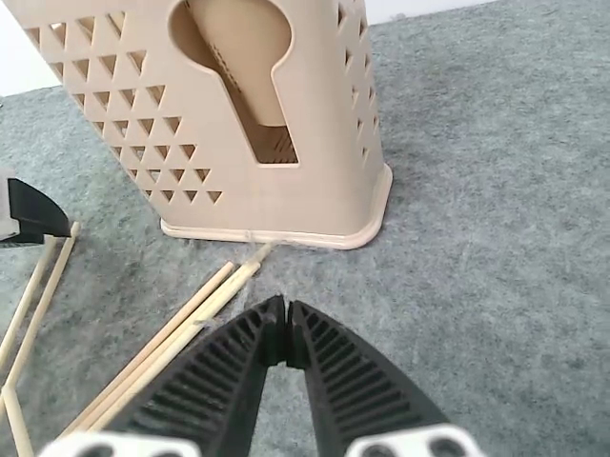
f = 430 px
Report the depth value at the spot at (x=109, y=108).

20.8 centimetres

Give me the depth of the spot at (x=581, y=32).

31.1 centimetres

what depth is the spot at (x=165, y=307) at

24.3 centimetres

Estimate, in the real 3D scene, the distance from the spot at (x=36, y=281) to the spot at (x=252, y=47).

22.0 centimetres

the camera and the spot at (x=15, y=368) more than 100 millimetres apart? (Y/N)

Y

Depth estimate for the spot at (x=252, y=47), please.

16.3 centimetres

